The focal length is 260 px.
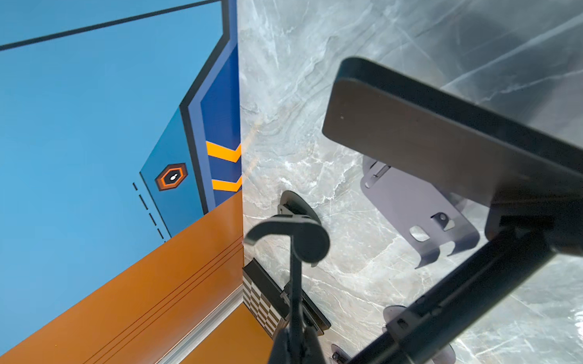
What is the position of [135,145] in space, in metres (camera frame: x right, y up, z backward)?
(-0.169, 0.037, -0.291)

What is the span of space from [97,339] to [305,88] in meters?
0.564

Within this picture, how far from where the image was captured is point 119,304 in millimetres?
467

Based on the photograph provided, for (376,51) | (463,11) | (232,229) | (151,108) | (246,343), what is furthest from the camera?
(246,343)

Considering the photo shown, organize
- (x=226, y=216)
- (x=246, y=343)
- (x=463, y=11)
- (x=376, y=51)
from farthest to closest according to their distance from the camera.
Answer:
(x=246, y=343) → (x=226, y=216) → (x=376, y=51) → (x=463, y=11)

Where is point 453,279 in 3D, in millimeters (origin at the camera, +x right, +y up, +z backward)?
(70, -39, -111)

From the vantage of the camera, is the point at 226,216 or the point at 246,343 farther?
the point at 246,343

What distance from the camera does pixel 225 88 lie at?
33.5cm

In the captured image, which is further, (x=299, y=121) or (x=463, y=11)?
(x=299, y=121)

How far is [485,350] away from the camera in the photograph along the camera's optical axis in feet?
0.807

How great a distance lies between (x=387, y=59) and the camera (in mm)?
185

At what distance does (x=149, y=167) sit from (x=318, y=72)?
0.227 metres

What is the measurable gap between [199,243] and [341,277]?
0.993 feet

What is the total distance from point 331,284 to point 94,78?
0.382m

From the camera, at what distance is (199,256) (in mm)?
575

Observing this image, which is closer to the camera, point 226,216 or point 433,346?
point 433,346

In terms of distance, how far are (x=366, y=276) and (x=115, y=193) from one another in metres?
0.320

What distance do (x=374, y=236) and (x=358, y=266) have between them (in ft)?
0.224

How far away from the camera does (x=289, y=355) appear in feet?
0.259

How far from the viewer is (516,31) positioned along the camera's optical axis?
0.428 feet

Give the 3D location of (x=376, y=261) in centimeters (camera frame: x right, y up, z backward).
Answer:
(10.0, -8.7, -30.4)

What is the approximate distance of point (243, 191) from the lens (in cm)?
53.7

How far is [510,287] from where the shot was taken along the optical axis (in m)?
0.105
